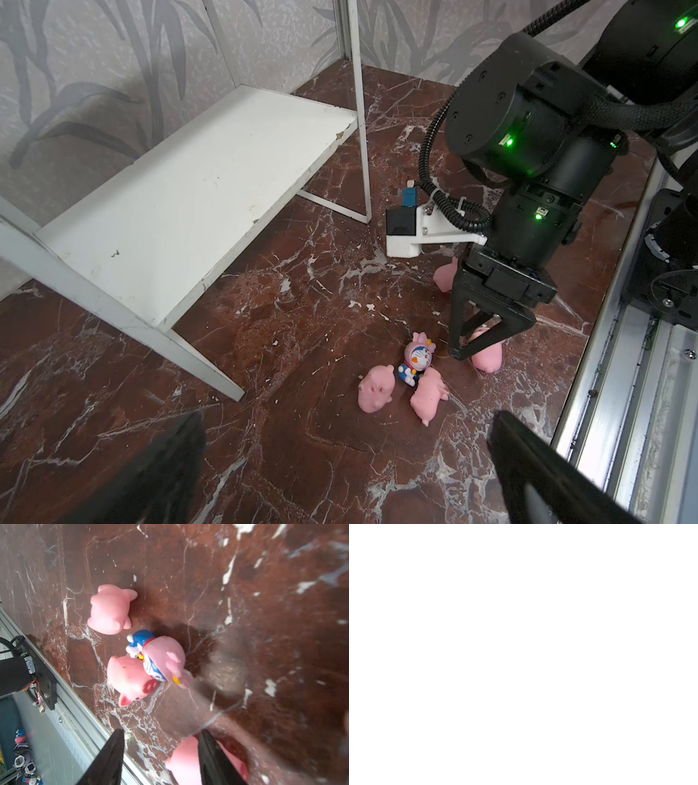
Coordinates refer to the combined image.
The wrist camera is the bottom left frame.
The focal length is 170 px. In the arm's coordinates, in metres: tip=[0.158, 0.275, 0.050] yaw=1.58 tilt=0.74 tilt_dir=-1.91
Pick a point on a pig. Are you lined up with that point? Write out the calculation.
Pig: at (130, 681)
Where the gripper would land if lowered straight down: (192, 703)
Error right in the picture ≈ -0.034 m
Error up in the picture ≈ 0.017 m
Picture right, in the arm's axes = (cos(yaw), sin(yaw)) = (cos(1.58), sin(1.58)) = (-0.009, 1.000)
Picture up, in the arm's axes = (-sin(yaw), cos(yaw)) = (-1.000, -0.009)
Move = error right × picture right + error up × picture up = -0.034 × (-0.009, 1.000) + 0.017 × (-1.000, -0.009) = (-0.017, -0.034) m
Target = tip + move = (0.158, 0.275) + (-0.017, -0.034) = (0.141, 0.241) m
Distance to move = √((-0.017)² + (-0.034)²) = 0.038 m
Lined up (within 0.02 m)? 0.038 ≥ 0.02, so no
